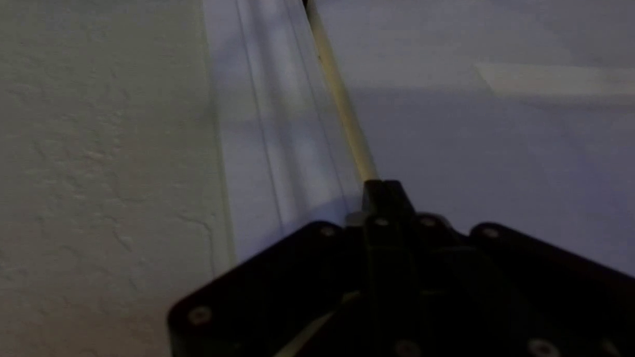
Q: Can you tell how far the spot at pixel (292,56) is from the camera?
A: 0.221m.
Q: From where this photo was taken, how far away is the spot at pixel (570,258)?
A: 0.109m.
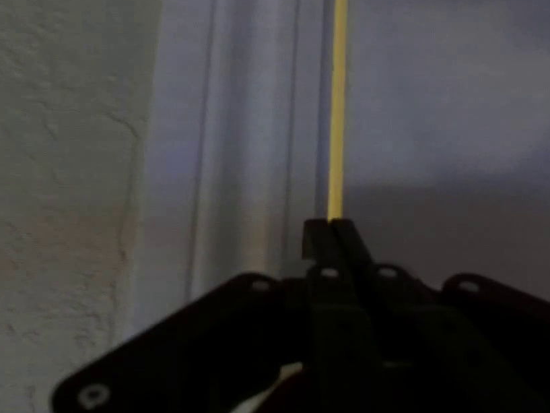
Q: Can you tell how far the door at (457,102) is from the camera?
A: 0.212m.
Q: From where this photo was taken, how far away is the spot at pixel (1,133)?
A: 0.186m.
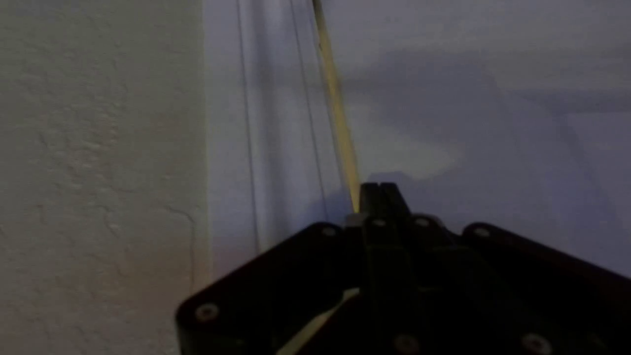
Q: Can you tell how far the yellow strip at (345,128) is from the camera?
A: 0.201m.
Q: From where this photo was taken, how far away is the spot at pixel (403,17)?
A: 0.247m.
